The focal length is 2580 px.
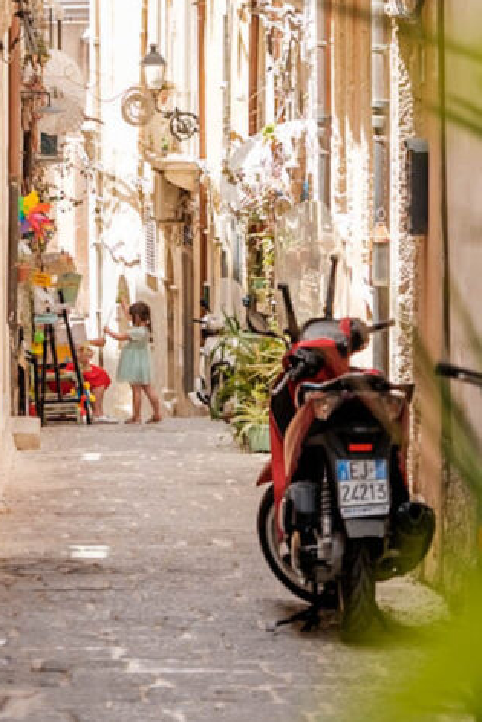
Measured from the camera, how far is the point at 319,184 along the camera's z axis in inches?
746

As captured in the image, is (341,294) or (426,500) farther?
(341,294)

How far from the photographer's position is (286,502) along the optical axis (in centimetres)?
1017

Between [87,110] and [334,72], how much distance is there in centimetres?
3113

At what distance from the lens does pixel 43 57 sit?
26.4 meters

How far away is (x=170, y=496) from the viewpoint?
54.5ft

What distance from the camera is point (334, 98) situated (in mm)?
17648

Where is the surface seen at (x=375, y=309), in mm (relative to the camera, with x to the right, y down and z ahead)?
(723, -276, 13930)

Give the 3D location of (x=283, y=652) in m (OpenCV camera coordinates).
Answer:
(0.16, 1.10, 9.78)

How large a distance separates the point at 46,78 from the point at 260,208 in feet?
50.4

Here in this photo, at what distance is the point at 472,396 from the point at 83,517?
21.1 ft

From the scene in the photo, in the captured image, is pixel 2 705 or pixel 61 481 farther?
pixel 61 481

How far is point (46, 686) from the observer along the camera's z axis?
8888 mm

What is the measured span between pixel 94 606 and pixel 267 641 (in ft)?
3.85

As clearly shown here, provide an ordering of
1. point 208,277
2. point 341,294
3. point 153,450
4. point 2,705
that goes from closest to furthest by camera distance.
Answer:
point 2,705 < point 341,294 < point 153,450 < point 208,277

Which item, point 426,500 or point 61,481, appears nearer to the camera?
point 426,500

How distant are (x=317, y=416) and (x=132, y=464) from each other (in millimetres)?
9607

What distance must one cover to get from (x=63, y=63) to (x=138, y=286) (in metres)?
8.62

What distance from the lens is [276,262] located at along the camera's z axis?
21687 mm

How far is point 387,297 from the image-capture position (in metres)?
13.6

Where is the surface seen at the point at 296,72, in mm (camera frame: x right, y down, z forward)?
(476, -2487, 22266)

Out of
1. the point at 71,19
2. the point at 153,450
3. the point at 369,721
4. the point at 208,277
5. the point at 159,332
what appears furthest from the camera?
the point at 71,19

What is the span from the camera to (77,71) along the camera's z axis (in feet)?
130
